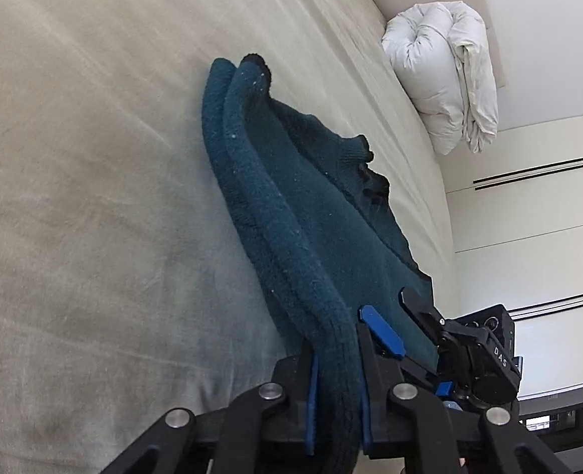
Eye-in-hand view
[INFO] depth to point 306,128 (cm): 24.5
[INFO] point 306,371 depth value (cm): 9.1
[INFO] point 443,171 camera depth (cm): 221.5
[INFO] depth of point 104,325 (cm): 9.4
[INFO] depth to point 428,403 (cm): 6.8
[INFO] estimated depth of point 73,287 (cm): 8.7
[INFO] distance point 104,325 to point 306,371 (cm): 7.4
